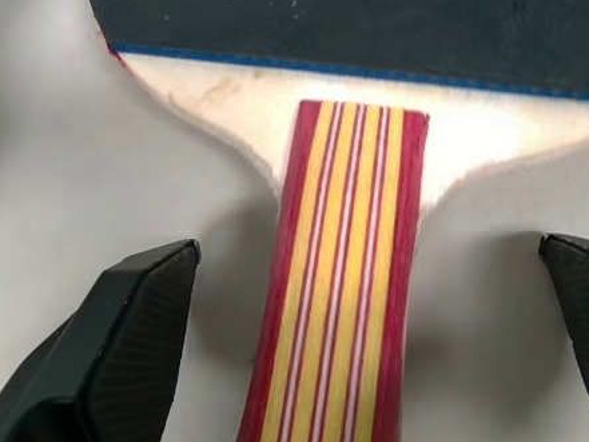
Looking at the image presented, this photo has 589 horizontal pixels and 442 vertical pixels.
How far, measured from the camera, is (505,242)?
105 millimetres

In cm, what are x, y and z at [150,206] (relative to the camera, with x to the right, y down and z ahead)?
(-3.1, -0.3, 11.6)

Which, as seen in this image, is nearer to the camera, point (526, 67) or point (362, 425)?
point (362, 425)

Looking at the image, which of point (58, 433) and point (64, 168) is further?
point (64, 168)

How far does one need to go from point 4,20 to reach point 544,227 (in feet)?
0.449

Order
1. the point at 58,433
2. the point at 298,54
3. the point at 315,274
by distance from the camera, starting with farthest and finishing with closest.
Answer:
the point at 298,54
the point at 315,274
the point at 58,433

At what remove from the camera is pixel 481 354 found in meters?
0.099

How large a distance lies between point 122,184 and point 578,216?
0.098 metres

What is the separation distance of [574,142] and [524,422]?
56 mm

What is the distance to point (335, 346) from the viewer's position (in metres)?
0.081

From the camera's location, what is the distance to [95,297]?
0.074 meters

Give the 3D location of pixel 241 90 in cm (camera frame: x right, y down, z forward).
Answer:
(-1.1, -2.7, 10.9)

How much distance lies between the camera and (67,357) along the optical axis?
0.214 feet

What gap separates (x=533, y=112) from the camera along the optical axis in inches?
4.08

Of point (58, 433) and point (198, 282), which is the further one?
point (198, 282)

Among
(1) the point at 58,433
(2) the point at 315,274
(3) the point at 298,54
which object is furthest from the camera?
(3) the point at 298,54

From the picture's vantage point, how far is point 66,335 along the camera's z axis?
0.224 feet

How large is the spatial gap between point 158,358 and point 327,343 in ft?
0.084

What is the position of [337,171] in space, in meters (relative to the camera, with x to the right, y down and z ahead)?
(0.008, -0.009, 0.096)

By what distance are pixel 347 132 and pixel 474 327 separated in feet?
0.148

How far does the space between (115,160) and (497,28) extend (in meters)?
0.087

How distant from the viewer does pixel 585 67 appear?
0.102 meters

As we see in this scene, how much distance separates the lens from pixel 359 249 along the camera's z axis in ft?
0.296
